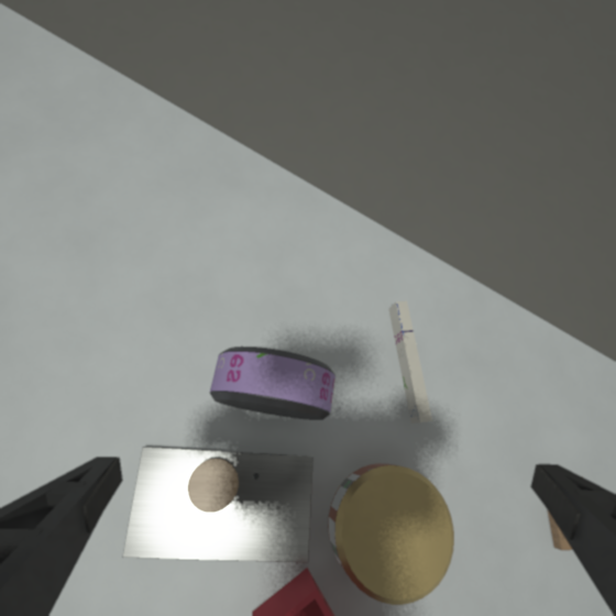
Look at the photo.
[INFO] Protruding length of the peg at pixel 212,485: 0.8 centimeters
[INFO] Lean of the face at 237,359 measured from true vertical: 50°
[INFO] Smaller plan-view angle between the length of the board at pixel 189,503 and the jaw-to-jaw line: 2°
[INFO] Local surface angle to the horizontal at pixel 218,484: 0°
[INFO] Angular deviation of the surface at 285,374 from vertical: 84°
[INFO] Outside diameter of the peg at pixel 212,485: 3.5 centimeters
